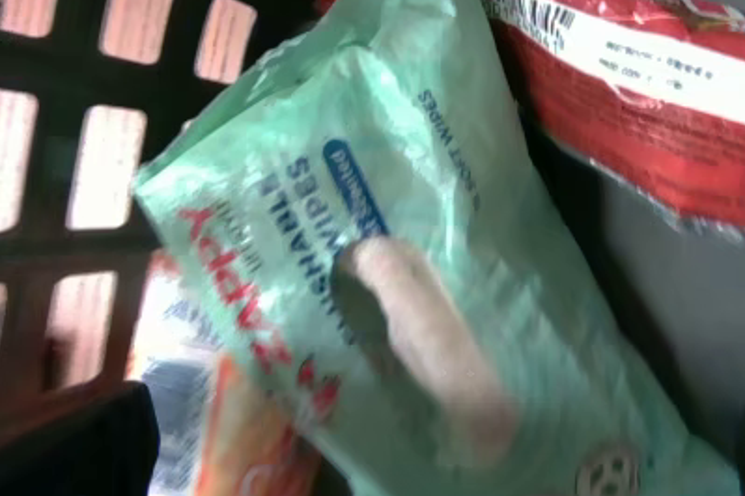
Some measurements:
The distance separating the wipes pack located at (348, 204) from the fingertips is 0.038 m.
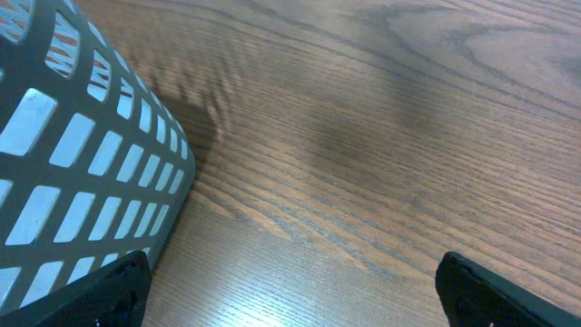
The distance separating the large grey plastic basket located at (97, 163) from the fingertips is 0.119 m.
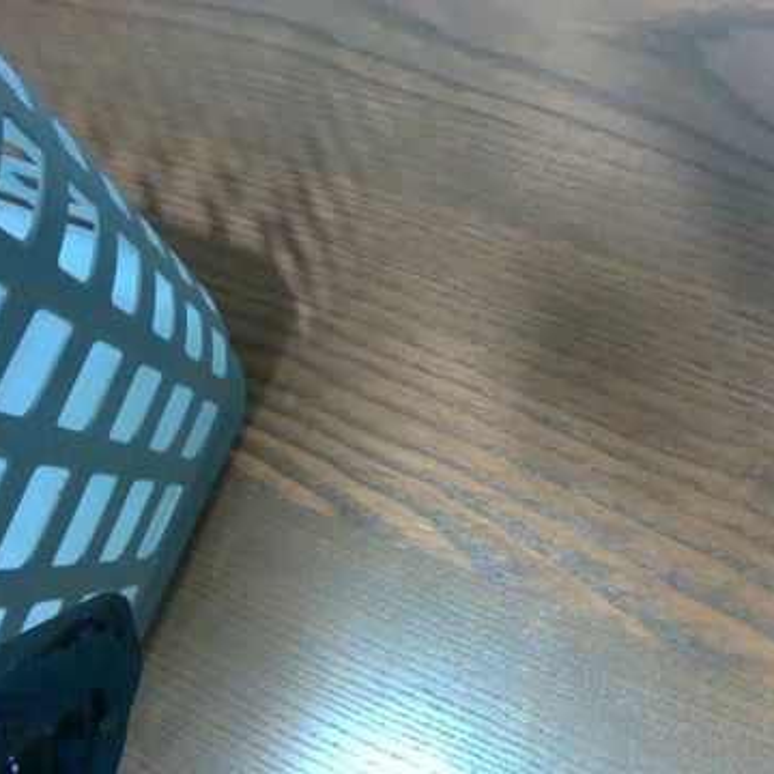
The distance separating the large grey plastic basket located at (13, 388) from the fingertips is 0.119 m.
